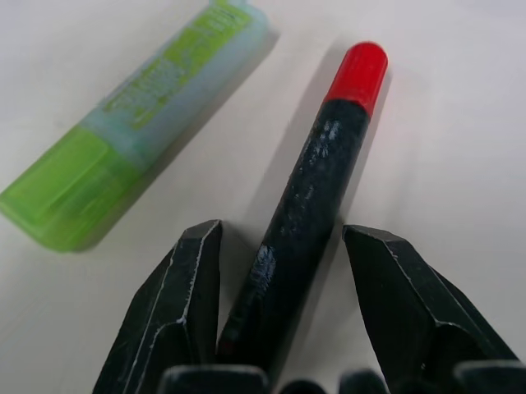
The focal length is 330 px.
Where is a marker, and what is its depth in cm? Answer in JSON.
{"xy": [273, 293], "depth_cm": 8.4}
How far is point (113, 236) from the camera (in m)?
0.10
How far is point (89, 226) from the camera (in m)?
0.10
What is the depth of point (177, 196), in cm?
11.1
